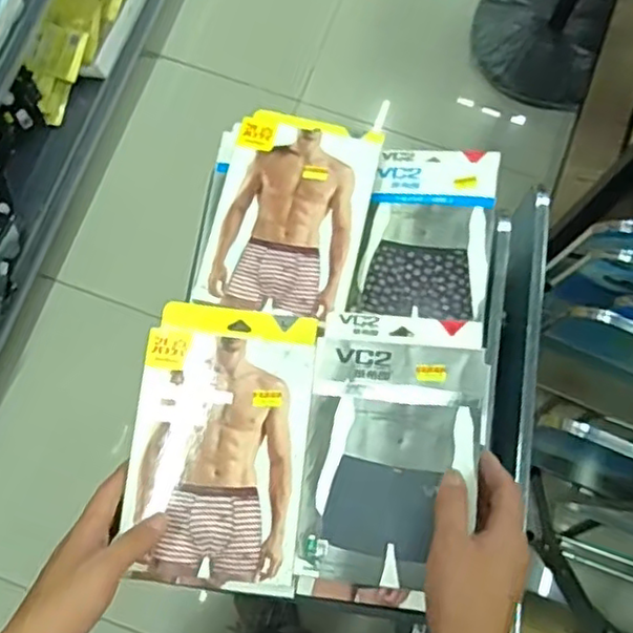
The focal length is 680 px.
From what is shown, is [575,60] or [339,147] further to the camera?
[575,60]

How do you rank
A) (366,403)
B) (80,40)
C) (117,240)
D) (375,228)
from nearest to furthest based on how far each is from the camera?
(366,403)
(375,228)
(80,40)
(117,240)

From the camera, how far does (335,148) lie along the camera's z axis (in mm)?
630

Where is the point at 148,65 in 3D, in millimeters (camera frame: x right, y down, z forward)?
(-419, -625, 1707)

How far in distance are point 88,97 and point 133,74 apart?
173mm

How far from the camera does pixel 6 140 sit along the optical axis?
4.772 feet

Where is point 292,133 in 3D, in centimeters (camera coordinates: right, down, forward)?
(-2.2, -16.9, 63.6)

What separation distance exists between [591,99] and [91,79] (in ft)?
3.636

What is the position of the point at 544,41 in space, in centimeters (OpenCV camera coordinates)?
(54.3, -65.6, 164.9)

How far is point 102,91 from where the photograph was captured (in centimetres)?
152.1

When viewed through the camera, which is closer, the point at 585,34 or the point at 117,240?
the point at 585,34

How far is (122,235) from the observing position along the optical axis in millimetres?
2178

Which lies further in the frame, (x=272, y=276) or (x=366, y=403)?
(x=272, y=276)

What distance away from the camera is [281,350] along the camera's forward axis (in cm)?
54.2

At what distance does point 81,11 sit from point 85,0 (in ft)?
0.111

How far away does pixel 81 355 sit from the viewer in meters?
1.667

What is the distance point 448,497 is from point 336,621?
1021 mm

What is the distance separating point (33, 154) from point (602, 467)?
136.1 centimetres

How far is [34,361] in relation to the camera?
62.92 inches

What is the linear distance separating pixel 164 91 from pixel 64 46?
1.906 feet

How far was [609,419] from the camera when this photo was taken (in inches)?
54.97

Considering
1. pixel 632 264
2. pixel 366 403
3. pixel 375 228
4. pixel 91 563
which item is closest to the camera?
pixel 91 563

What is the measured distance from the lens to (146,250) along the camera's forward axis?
222.2 cm
